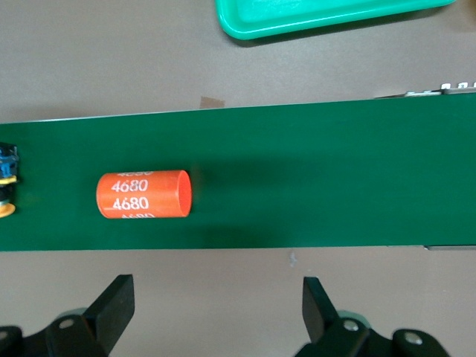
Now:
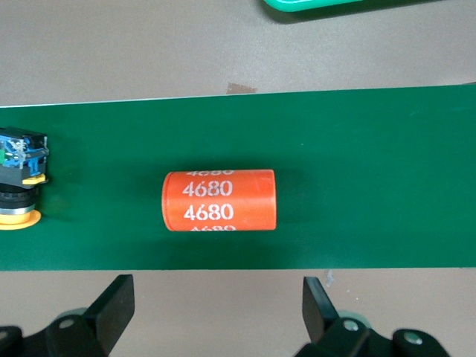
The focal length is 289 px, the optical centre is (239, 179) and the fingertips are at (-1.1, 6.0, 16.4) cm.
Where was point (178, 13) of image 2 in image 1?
[158, 41]
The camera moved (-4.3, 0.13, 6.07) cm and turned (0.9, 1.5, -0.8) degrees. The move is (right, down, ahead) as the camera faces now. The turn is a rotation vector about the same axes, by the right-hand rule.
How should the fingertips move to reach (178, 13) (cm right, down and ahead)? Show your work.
In image 1: (158, 41)
Lens distortion: small
Corrected for the turn = (158, 41) rotated by (-0.9, -1.5, 0.8) degrees = (152, 44)
Parallax in y = 44 − 13 = 31 px
Pixels from centre = 44 − 179 = -135 px
Depth = (focal length × move down − pixels from centre × move ahead) ÷ parallax = (289 × 0.13 − (-135) × 6.07) ÷ 31 = (37.57 − (-819.45)) ÷ 31 = 857.02 ÷ 31 = 27.6 cm
Right of the camera ≈ -6.0 cm
Down from the camera ≈ -16.0 cm
Offset = (right, down, depth) − fingertips = (-6.0, -16.0, 27.6) − (-1.1, 6.0, 16.4) = (-4.9, -22.0, 11.2) cm
Would the fingertips close on that exact spot? no
